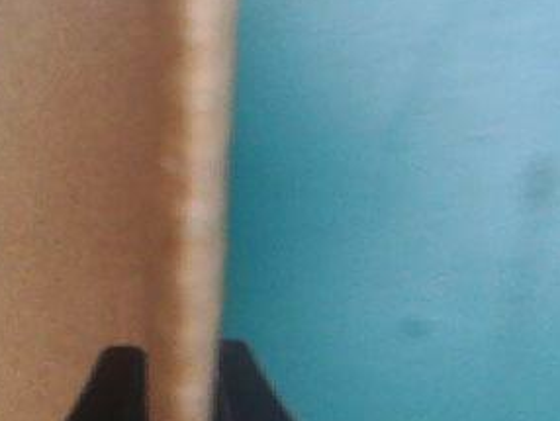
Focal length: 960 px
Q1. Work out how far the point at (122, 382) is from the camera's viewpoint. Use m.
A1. The point at (122, 382) sits about 0.106 m away.

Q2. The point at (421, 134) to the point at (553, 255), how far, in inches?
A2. roughly 1.4 in

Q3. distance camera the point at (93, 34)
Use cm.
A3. Depth: 16.2 cm.

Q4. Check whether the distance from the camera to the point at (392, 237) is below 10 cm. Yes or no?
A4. no

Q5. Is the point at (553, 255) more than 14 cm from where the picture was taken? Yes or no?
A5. yes

